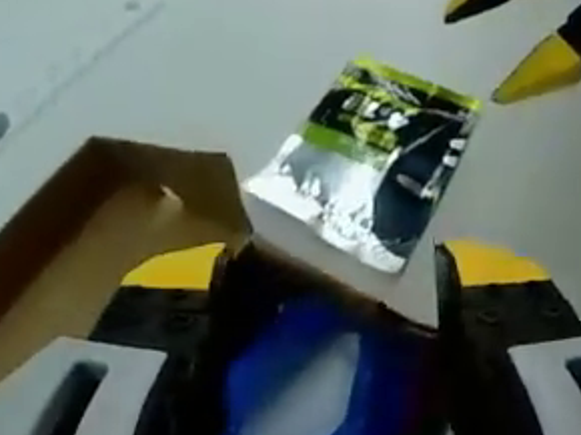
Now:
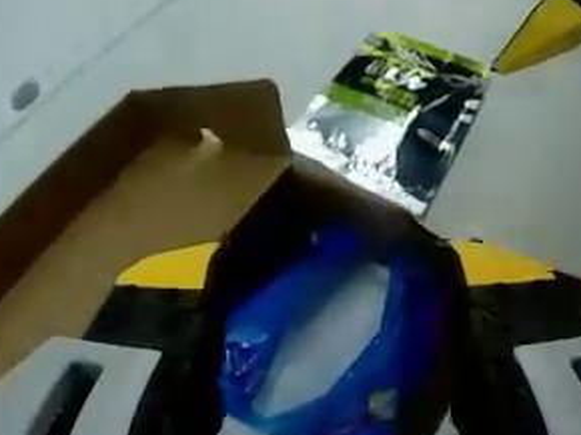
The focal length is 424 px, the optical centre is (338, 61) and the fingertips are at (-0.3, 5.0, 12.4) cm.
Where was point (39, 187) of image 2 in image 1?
[8, 233]
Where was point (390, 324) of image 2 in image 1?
[355, 416]
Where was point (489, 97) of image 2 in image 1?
[477, 135]
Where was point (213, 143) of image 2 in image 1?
[174, 201]
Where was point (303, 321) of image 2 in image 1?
[270, 398]
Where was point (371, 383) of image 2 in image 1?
out of view
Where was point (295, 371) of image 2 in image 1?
out of view
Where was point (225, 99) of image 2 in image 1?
[181, 164]
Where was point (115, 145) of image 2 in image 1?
[80, 191]
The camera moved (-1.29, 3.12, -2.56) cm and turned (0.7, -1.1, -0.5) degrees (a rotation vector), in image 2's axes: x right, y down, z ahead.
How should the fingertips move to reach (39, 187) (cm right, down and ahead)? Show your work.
Same point in image 1: (8, 233)
Lens distortion: too large to triangulate
Depth ≈ 22.0 cm
Right of the camera ≈ -19.8 cm
Down from the camera ≈ 8.4 cm
From the fingertips = (right, down, depth) - fingertips = (-19.8, 8.4, 22.0) - (-0.3, 5.0, 12.4) = (-19.5, 3.4, 9.6) cm
Between the fingers? no
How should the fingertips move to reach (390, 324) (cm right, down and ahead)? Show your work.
Same point in image 1: (355, 416)
Lens distortion: too large to triangulate
Depth ≈ 14.8 cm
Right of the camera ≈ 2.1 cm
Down from the camera ≈ 10.7 cm
From the fingertips = (right, down, depth) - fingertips = (2.1, 10.7, 14.8) - (-0.3, 5.0, 12.4) = (2.4, 5.7, 2.4) cm
Between the fingers? no
